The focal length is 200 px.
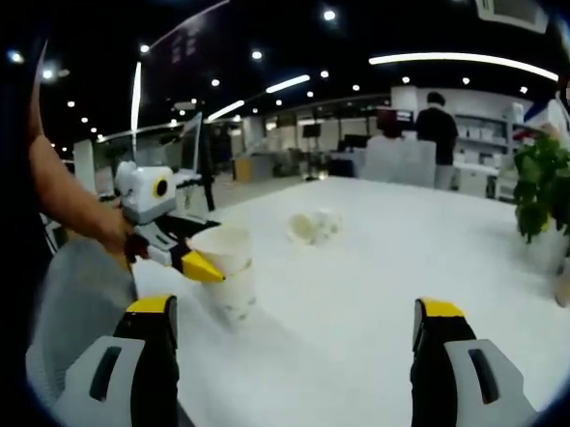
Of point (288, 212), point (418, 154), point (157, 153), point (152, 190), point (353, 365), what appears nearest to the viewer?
point (353, 365)

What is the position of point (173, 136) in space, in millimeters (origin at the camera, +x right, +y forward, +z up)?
(-3468, 5327, 2343)

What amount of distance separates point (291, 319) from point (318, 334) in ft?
0.16

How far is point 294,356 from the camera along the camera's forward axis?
20.2cm

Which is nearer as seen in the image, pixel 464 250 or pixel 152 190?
pixel 152 190

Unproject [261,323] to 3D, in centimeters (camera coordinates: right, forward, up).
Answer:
(-3.5, 26.1, -15.6)

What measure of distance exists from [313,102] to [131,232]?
19.183 ft

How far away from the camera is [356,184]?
3.545 feet

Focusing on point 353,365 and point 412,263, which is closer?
point 353,365

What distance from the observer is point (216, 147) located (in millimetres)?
5493

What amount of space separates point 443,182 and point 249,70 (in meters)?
4.09

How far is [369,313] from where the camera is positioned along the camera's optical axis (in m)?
0.25

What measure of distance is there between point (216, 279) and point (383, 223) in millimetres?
498

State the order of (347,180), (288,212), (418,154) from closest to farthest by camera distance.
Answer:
(288,212) < (418,154) < (347,180)

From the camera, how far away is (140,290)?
322 millimetres

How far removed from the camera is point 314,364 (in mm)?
188

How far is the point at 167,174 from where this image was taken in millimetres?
235

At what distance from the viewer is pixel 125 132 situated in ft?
14.92

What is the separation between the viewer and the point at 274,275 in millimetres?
370

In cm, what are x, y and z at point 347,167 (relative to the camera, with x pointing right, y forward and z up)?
(138.1, 432.1, 101.9)

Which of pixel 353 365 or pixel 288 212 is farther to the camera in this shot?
pixel 288 212

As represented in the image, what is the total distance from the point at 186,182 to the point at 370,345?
0.73 m

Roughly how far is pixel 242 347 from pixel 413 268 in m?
0.33
